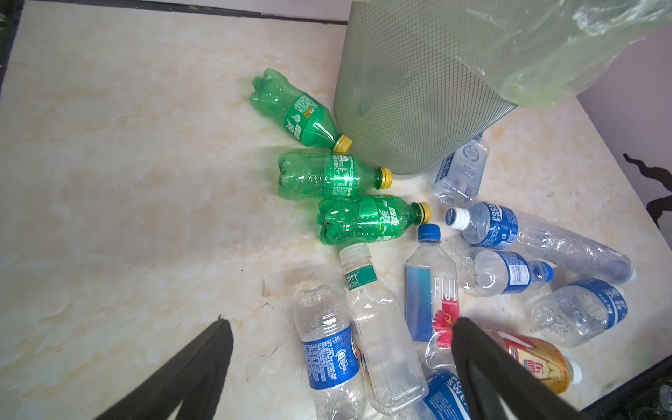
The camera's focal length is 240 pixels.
Query: What planar nudge makes the fingers point straight at the yellow cap located at <344, 143> in centimetres?
Result: Right 1.0 cm / up 0.3 cm.
Query: How much do the fingers need to go left or right to get in line with the green yellow-capped bottle located at <316, 175> in centimetres?
Result: Left 2.7 cm.
Query: 17 cm forward along the gripper axis — would that still leave it short of the green yellow-capped bottle located at <316, 175>?
Result: Yes.
Query: what's the forward distance to the yellow cap located at <344, 143> from the fingertips along the approach axis
(Unit: centimetres)
Result: 27.8 cm.
